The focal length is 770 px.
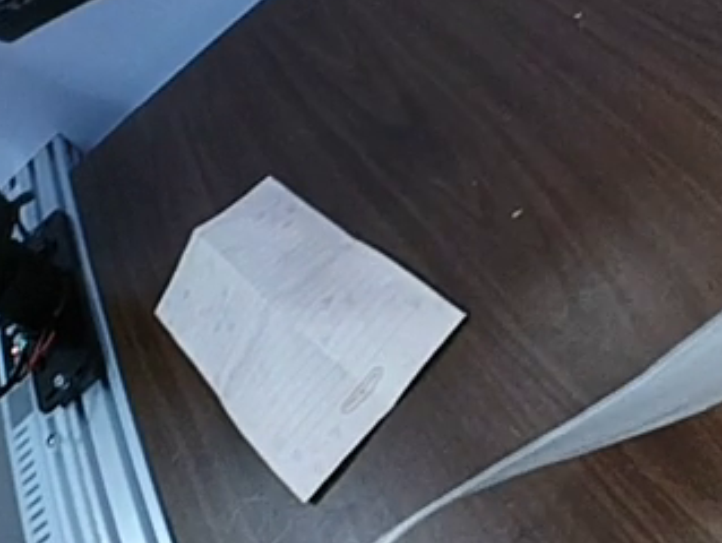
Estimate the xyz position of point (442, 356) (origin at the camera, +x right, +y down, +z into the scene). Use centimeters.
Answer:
(4.5, 4.7, 42.5)

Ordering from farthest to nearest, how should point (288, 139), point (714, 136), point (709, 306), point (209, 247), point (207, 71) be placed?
point (207, 71) → point (288, 139) → point (209, 247) → point (714, 136) → point (709, 306)

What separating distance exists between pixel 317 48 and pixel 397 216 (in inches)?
7.54

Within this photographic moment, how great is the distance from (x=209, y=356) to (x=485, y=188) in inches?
8.26

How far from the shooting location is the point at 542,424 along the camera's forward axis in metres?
0.378

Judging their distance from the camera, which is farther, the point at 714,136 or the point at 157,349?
the point at 157,349

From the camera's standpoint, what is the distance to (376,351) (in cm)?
44.0

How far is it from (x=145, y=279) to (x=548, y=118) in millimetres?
321

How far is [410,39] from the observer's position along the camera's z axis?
551mm

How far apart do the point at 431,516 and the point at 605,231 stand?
0.178m

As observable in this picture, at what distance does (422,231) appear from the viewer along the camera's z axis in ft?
1.538

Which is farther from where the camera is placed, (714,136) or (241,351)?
(241,351)

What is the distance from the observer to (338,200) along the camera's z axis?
20.30 inches

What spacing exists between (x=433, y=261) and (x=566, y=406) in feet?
0.410

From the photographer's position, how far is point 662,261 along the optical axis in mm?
384

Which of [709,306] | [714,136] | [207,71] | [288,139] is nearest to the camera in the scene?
[709,306]

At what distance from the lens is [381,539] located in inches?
15.35

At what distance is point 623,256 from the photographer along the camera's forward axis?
39.6 cm

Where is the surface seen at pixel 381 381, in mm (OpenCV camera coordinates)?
(12, 62, 433)

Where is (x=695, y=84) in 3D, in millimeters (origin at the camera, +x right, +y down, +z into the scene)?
(199, -106, 415)

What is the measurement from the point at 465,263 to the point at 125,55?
0.445 metres

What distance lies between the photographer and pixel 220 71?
655 millimetres
